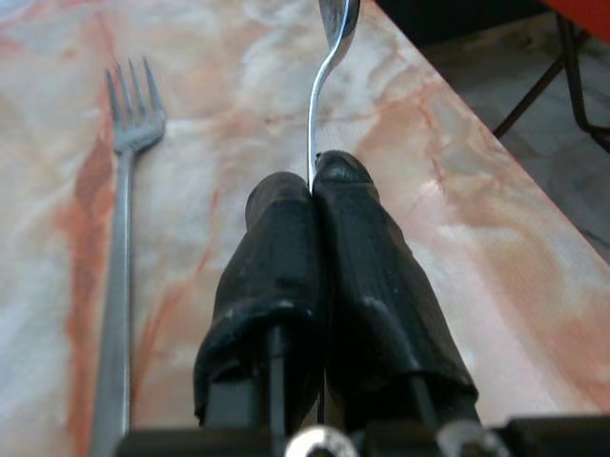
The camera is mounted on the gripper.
Prompt: When you look at this photo, can you tell me which of the two, the spot at 60,284 or the spot at 177,418, is positioned farther away from the camera that took it?
Response: spot at 60,284

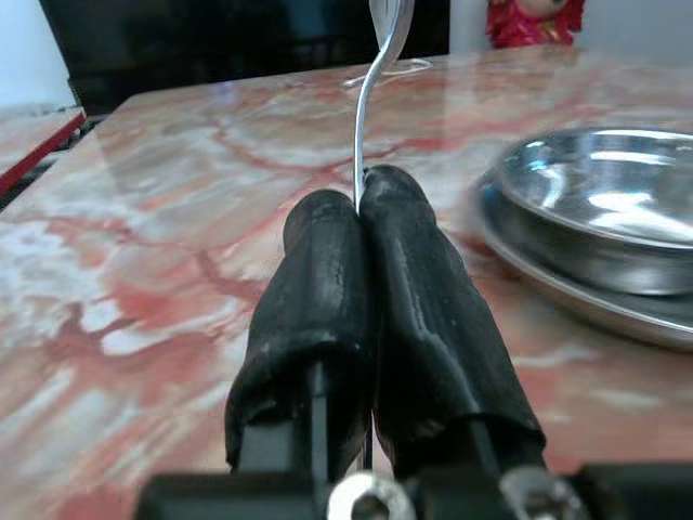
Prompt: When you look at this photo, can you tell me which of the two, the steel bowl at 606,207 or the spot at 682,326, is positioned farther away from the camera that took it?
Response: steel bowl at 606,207

